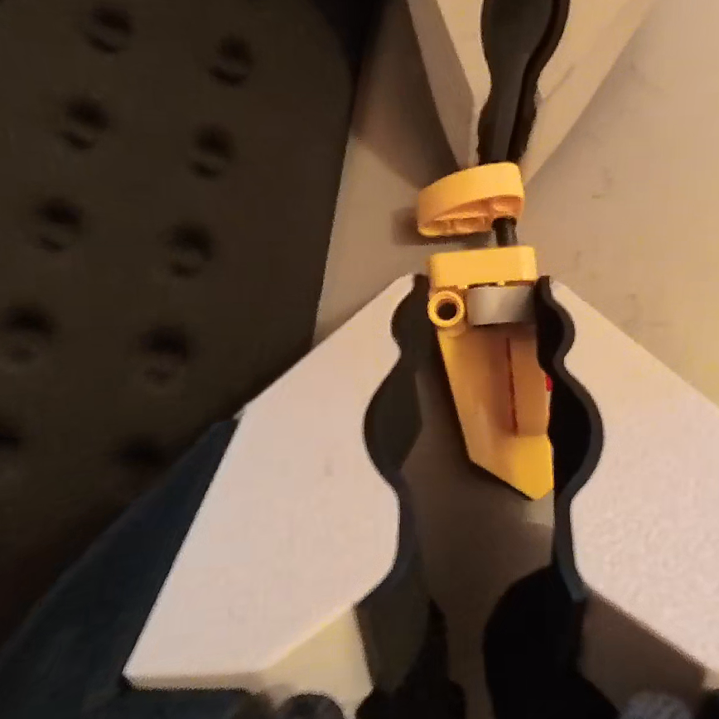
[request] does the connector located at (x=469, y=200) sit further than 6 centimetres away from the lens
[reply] Yes
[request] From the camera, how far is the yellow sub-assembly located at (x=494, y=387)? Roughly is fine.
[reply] Its depth is about 14 centimetres.
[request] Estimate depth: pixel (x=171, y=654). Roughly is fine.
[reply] 7 centimetres from the camera.
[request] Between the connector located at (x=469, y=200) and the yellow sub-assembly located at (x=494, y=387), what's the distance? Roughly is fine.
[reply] About 4 centimetres apart.
